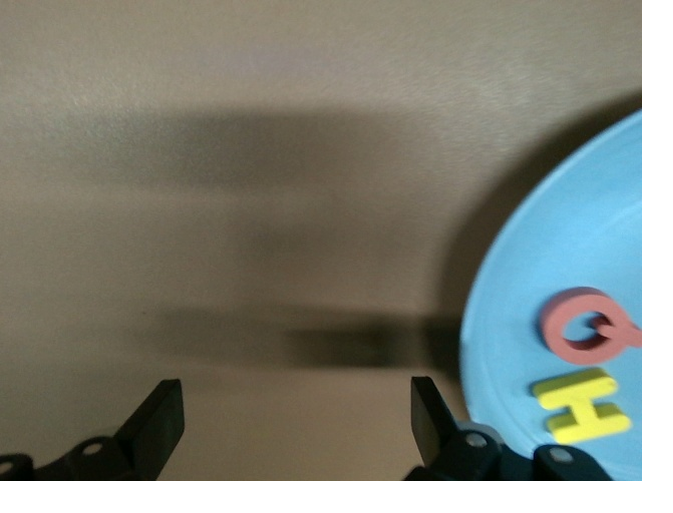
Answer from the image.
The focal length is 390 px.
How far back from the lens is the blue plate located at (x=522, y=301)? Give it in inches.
Approximately 6.5 inches.
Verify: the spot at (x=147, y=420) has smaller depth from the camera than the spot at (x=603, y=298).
Yes.
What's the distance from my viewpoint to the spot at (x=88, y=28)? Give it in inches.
Approximately 6.3 inches.
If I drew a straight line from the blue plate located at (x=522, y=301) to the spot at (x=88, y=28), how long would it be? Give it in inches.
Approximately 8.5 inches.
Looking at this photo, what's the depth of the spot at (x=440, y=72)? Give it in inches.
Approximately 5.9 inches.
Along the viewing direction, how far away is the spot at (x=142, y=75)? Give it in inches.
Approximately 6.4 inches.
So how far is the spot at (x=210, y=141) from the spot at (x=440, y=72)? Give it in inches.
Approximately 3.9 inches.
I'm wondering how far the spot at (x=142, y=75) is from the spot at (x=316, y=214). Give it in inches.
Approximately 3.7 inches.
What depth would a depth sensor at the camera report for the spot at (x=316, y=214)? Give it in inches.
Approximately 6.7 inches.
